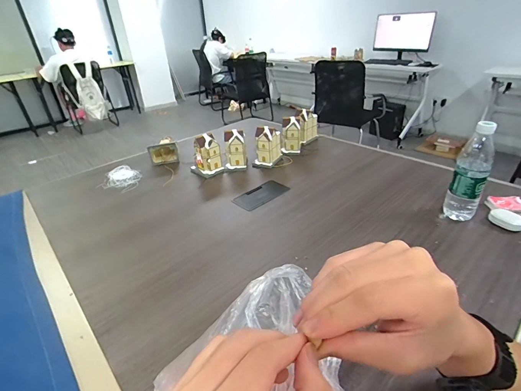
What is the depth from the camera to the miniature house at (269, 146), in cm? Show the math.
Edge pixels: (267, 125), (267, 167)
Actual span parallel to the image plane ≈ 14.2 cm
Span in pixels = 167 − 125 = 42 px
Focal length ≈ 300 px
Depth = focal length × actual span ÷ span in pixels = 300 × 14.2 ÷ 42 = 101.4 cm
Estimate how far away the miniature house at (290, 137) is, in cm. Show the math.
Edge pixels: (291, 116), (291, 154)
Actual span parallel to the image plane ≈ 13.9 cm
Span in pixels = 154 − 116 = 38 px
Depth = focal length × actual span ÷ span in pixels = 300 × 13.9 ÷ 38 = 109.7 cm
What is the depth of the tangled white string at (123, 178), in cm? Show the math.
Edge pixels: (105, 177), (142, 177)
Actual span parallel to the image plane ≈ 11.9 cm
Span in pixels = 142 − 105 = 37 px
Depth = focal length × actual span ÷ span in pixels = 300 × 11.9 ÷ 37 = 96.5 cm
